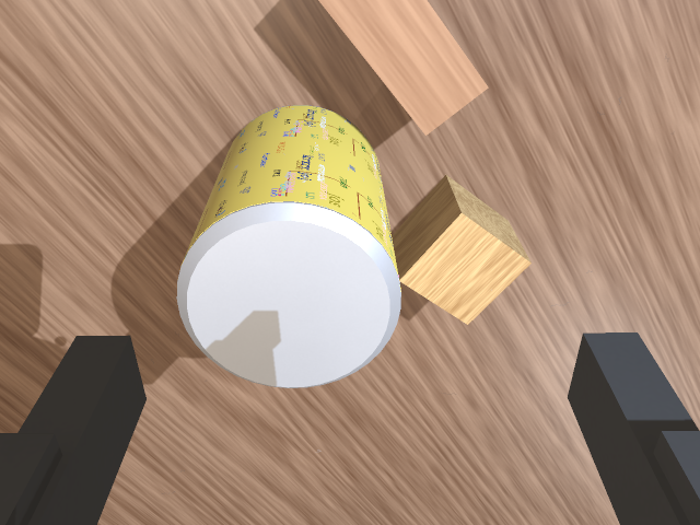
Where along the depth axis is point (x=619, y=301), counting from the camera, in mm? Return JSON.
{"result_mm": 335}
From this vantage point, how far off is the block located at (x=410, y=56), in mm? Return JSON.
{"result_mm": 226}
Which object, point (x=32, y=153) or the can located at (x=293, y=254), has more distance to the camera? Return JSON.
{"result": "point (x=32, y=153)"}
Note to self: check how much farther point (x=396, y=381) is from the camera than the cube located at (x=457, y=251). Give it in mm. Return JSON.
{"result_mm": 93}
